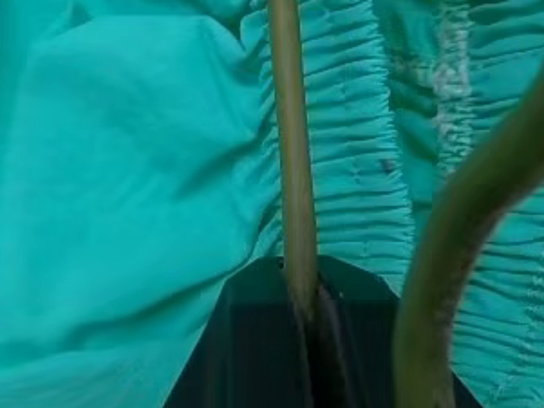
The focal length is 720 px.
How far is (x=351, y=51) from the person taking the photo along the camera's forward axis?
104 millimetres

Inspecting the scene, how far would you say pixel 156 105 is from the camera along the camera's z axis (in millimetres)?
113

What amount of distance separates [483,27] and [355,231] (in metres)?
0.04

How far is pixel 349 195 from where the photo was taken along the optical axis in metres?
0.10

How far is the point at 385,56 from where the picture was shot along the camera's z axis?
0.374 ft

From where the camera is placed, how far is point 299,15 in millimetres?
102

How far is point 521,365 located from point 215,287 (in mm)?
46

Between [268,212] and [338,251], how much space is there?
0.038 feet

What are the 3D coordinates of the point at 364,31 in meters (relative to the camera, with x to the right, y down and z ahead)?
(0.013, -0.025, 0.103)

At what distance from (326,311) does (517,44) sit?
0.178 feet

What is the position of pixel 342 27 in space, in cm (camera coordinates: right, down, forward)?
(1.0, -2.5, 10.3)

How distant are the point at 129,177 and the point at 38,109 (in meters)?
0.02

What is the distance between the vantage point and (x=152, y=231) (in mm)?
110

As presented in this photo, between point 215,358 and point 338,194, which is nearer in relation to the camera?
point 215,358

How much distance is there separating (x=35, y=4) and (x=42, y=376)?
73 millimetres

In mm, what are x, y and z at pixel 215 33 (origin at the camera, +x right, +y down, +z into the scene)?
(-9, -27, 113)

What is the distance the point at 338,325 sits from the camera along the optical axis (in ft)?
0.24

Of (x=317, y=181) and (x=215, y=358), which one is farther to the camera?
(x=317, y=181)

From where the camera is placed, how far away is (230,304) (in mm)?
77

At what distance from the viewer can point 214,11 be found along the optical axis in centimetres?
11.5
